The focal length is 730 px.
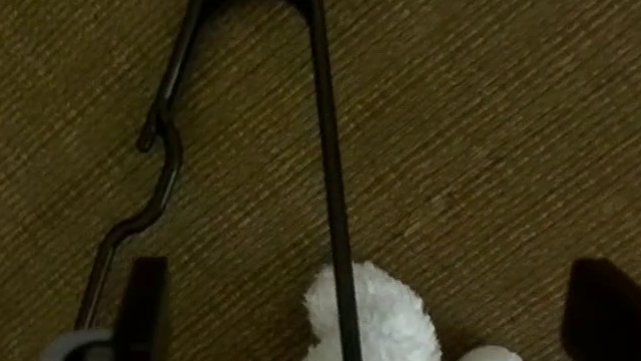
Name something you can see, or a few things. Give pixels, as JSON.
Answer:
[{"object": "clothing hanger", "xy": [334, 191]}]

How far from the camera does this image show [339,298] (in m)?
0.244

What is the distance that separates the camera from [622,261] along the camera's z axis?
30.0cm

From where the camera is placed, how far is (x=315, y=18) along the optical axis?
269 mm

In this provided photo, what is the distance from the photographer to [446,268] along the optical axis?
0.300 m

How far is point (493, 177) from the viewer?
29.7 centimetres

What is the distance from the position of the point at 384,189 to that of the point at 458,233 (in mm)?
34

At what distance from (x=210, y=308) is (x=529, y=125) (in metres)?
0.145

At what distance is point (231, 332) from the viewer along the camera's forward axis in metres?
0.303

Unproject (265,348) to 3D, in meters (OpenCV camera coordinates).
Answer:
(-0.023, 0.070, 0.304)

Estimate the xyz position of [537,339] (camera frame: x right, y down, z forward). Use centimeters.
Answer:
(8.4, 6.3, 30.2)

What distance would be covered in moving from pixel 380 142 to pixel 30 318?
0.164 metres

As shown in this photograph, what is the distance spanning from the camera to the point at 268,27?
295mm

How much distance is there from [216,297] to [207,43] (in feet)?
0.342

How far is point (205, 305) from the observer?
11.90 inches
